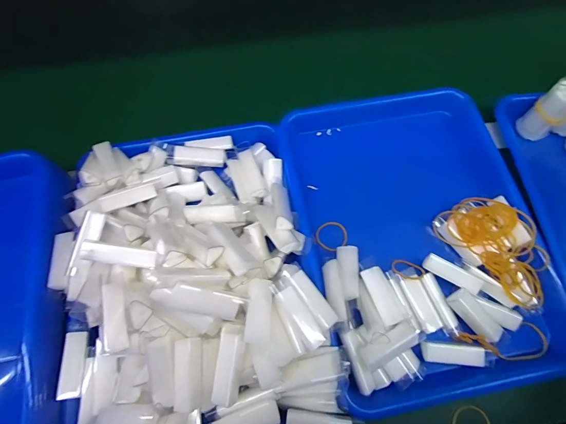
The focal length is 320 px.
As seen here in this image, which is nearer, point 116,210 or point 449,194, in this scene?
point 116,210

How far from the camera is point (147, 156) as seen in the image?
1.160ft

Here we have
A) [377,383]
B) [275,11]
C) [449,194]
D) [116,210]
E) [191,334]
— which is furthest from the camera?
[275,11]

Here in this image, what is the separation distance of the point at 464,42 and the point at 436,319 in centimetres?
61.0

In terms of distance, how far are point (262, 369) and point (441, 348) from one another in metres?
0.173

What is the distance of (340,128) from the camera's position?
409 mm

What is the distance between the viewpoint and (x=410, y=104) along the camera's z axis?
0.402 m

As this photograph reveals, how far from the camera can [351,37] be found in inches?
27.16

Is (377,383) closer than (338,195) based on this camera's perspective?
Yes

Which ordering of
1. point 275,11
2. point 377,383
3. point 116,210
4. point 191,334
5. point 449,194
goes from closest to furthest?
1. point 191,334
2. point 377,383
3. point 116,210
4. point 449,194
5. point 275,11

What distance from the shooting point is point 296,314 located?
271 mm

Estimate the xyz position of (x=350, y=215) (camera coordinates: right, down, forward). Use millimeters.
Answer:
(81, 5, 380)

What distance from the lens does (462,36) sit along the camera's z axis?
65.0 centimetres

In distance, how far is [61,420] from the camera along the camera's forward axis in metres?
0.281

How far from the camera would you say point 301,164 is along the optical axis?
386mm

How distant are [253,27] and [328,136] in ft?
1.152

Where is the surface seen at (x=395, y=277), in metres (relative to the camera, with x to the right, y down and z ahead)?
(0.118, 0.069, 0.331)

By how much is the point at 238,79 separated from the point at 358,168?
378 mm

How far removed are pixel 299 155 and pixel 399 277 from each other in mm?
181

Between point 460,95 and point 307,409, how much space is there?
15.25 inches

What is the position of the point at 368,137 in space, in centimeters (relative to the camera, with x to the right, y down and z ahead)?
(11.0, -9.7, 41.1)

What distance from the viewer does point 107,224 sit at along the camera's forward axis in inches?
12.32
